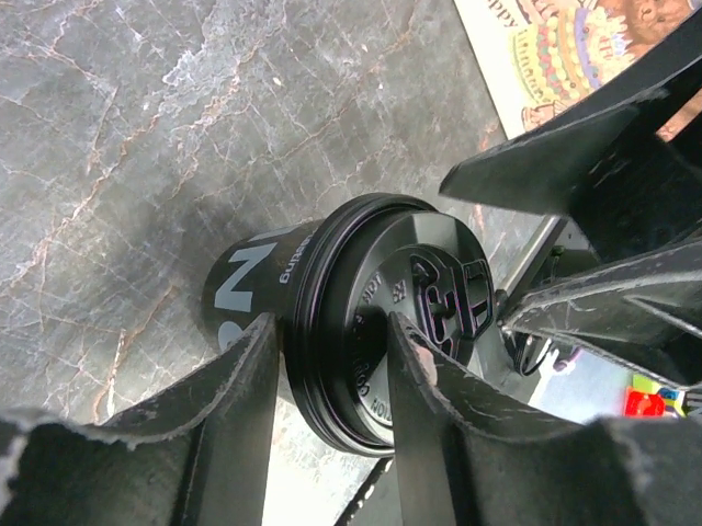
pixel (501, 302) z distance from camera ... 0.408 metres
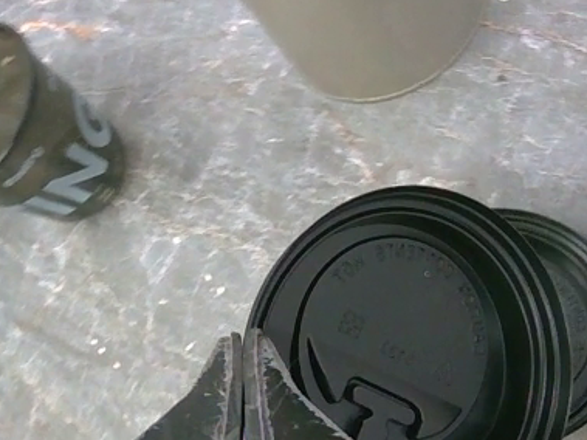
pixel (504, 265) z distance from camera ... 0.163 metres
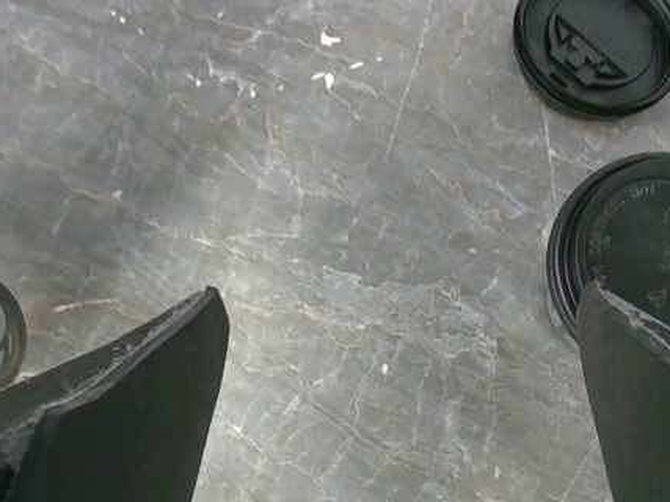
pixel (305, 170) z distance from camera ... 0.365 metres
